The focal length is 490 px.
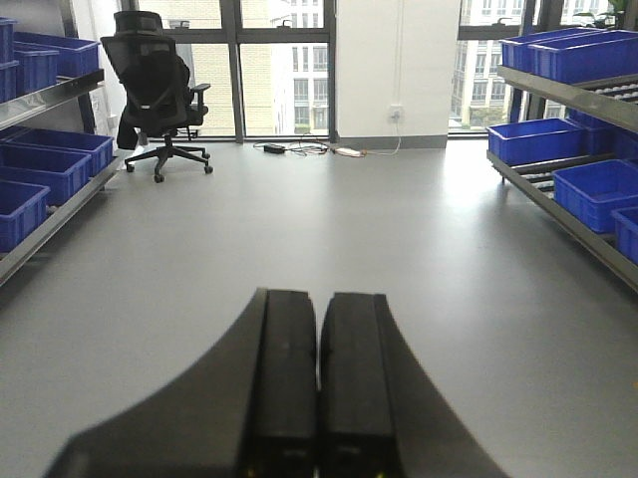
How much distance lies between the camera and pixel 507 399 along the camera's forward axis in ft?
4.74

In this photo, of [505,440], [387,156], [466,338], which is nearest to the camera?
[505,440]

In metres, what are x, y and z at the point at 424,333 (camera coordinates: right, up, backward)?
(0.408, -0.405, -1.731)

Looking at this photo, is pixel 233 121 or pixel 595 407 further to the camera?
pixel 233 121

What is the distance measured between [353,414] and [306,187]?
3.03 metres

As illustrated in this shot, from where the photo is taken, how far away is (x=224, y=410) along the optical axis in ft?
0.24

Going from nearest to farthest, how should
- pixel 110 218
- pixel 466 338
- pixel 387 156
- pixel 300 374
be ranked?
pixel 300 374 < pixel 466 338 < pixel 110 218 < pixel 387 156

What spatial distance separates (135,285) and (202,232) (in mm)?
537

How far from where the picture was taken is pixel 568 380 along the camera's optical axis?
4.966ft

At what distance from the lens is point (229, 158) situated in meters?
3.70

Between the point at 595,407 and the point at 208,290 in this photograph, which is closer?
the point at 595,407

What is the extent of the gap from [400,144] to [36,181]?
2643mm

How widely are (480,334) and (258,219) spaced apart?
132.5cm

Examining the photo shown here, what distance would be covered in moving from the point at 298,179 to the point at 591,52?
1743 mm

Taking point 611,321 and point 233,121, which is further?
point 233,121

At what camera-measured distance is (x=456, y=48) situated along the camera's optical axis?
12.149 ft

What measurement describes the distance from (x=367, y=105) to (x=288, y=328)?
3942 millimetres

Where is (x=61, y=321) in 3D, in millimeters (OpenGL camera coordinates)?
(-898, -380, -1820)

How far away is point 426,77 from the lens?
3.79 meters

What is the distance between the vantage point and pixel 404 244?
2357 mm

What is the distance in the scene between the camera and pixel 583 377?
5.013 feet

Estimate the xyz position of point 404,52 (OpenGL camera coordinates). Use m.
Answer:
(0.732, 1.249, -3.746)

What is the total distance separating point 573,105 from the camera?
7.116ft
